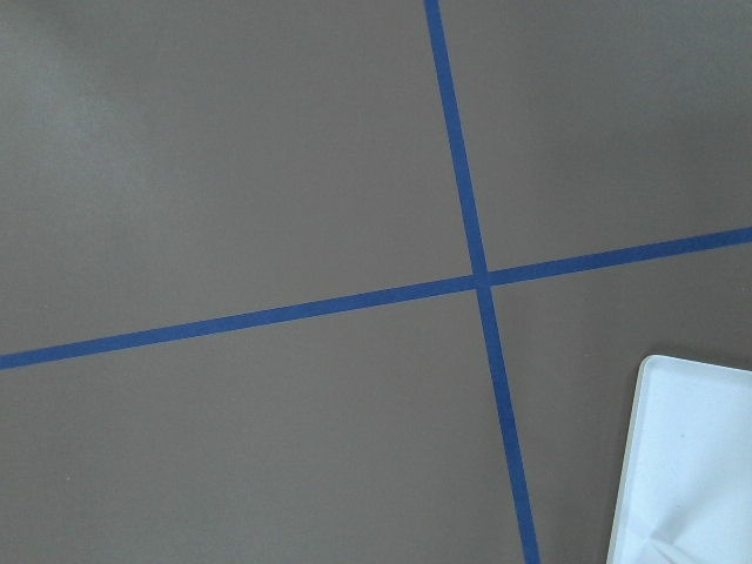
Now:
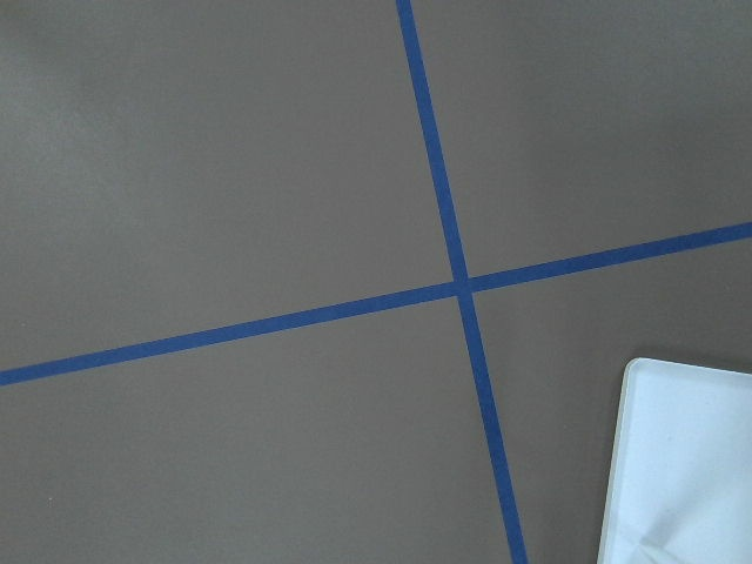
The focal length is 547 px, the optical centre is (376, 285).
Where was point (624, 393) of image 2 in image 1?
[638, 389]
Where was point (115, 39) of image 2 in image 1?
[145, 27]
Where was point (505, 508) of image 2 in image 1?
[518, 500]
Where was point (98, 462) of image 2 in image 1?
[113, 444]
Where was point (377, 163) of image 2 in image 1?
[400, 157]
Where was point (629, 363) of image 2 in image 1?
[644, 360]
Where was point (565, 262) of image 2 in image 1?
[583, 259]
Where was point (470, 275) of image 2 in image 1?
[489, 269]
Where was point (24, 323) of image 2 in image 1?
[44, 304]
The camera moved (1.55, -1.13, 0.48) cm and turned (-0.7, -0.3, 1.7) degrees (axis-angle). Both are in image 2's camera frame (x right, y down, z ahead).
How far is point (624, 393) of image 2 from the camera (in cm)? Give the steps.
In image 1: (638, 389)
Lens distortion: small
Corrected for the turn = (638, 389) rotated by (0.7, 0.3, -1.7) degrees = (644, 374)
Shift in x = 644 - 624 = 20 px
Pixels from centre = 644 - 376 = 268 px
Depth = (focal length × move right - pixels from centre × move ahead) / shift = (547 × 1.55 - 268 × 0.48) / 20 = (847.85 - 128.64) / 20 = 719.21 / 20 = 36.0 cm
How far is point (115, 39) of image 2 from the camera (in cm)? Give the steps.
In image 1: (145, 27)
Lens distortion: small
Corrected for the turn = (145, 27) rotated by (0.7, 0.3, -1.7) degrees = (139, 26)
Shift in x = 139 - 115 = 24 px
Pixels from centre = 139 - 376 = -237 px
Depth = (focal length × move right - pixels from centre × move ahead) / shift = (547 × 1.55 - (-237) × 0.48) / 24 = (847.85 - (-113.76)) / 24 = 961.61 / 24 = 40.1 cm
